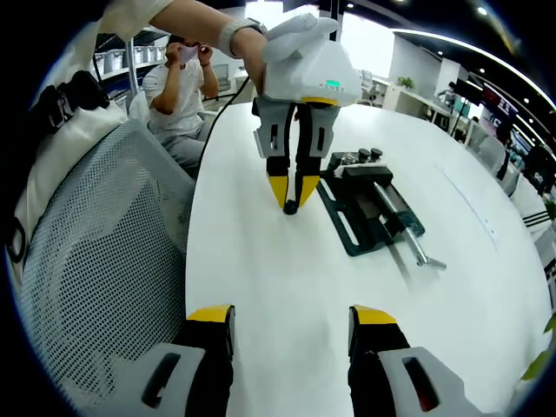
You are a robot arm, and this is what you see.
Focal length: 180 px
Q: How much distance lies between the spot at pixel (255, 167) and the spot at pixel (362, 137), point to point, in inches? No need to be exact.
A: I get 12in.
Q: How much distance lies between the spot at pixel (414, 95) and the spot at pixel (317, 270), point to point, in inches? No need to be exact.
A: I get 164in.
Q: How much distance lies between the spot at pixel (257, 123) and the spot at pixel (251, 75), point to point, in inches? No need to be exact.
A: I get 12in.
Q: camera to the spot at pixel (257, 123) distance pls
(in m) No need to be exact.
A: Estimated at 0.43m.
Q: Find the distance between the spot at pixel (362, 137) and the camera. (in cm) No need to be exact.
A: Roughly 41cm from the viewpoint.
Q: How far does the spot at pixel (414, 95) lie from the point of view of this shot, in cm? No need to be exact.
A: Around 236cm.
